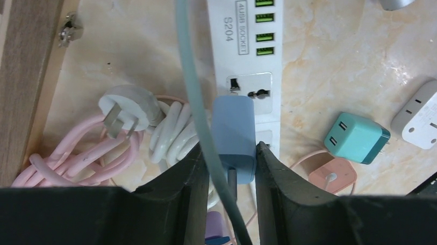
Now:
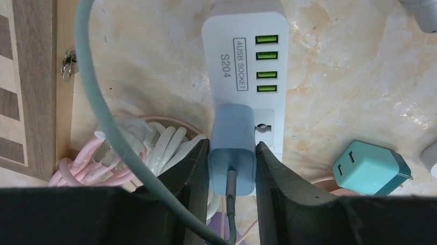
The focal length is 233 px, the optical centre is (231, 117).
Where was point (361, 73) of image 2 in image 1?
[347, 46]
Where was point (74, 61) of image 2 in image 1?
[73, 27]
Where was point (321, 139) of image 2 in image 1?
[314, 113]
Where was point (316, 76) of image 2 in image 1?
[312, 49]
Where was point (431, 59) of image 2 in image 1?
[395, 34]
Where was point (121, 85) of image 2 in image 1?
[122, 59]
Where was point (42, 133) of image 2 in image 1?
[16, 114]
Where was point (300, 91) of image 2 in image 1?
[298, 64]
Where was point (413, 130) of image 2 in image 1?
[384, 99]
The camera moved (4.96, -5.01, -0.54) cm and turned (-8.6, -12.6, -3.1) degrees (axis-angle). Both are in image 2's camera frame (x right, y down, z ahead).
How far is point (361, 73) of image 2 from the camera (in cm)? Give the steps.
Match in image 1: (347, 46)
Lens distortion: small
Corrected for the turn = (347, 46) rotated by (8.6, 12.6, 3.1) degrees = (437, 0)
Shift in x = 437 − 361 = 76 px
Pixels from centre = 437 − 231 = 206 px
Depth = (focal length × move right − pixels from centre × move ahead) ÷ shift = (233 × 4.96 − 206 × (-0.54)) ÷ 76 = (1155.68 − (-111.24)) ÷ 76 = 1266.92 ÷ 76 = 16.7 cm
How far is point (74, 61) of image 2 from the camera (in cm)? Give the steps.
Match in image 1: (73, 27)
Lens distortion: small
Corrected for the turn = (73, 27) rotated by (8.6, 12.6, 3.1) degrees = (137, -10)
Shift in y = -10 − 61 = -71 px
Pixels from centre = -10 − 117 = -127 px
Depth = (focal length × move down − pixels from centre × move ahead) ÷ shift = (233 × (-5.01) − (-127) × (-0.54)) ÷ (-71) = (-1167.33 − 68.58) ÷ (-71) = -1235.91 ÷ (-71) = 17.4 cm
